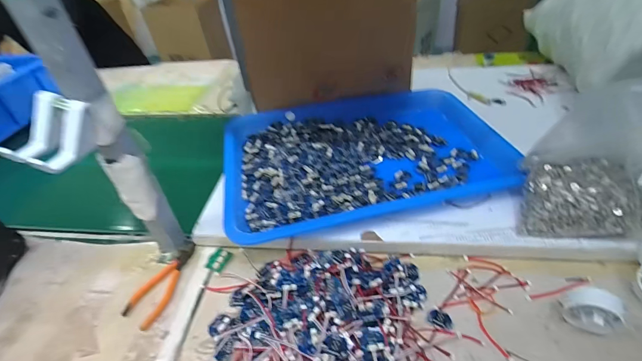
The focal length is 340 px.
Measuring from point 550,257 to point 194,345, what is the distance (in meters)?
0.48

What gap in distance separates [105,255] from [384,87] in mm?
622

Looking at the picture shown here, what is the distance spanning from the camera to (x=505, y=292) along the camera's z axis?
427 millimetres

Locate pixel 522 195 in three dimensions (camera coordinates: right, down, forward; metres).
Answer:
(0.295, 0.021, 0.485)

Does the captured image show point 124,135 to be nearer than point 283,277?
Yes

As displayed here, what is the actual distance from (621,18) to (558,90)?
0.22 meters

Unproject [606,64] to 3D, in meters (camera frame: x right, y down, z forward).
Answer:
(0.527, -0.214, 0.609)

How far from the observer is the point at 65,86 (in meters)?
0.35

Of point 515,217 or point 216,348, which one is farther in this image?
point 515,217

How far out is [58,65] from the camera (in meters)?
0.34

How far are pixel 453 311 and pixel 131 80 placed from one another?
1131 millimetres

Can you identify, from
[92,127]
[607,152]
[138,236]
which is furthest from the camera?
[138,236]

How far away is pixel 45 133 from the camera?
1.183 ft

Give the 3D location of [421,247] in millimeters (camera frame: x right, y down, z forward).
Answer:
(144, 96, 480)

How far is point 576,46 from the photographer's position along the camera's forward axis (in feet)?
2.42

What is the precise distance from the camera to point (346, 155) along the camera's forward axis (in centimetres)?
62.5

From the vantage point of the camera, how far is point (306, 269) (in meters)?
0.47

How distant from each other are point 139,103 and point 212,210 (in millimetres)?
609

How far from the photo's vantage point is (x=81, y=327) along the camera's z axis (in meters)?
0.46

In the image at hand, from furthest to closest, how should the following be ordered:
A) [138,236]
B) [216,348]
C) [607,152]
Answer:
[138,236]
[607,152]
[216,348]

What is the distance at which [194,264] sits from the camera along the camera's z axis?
516 mm

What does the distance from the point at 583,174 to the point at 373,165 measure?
11.92 inches

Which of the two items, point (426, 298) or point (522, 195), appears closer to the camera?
point (426, 298)
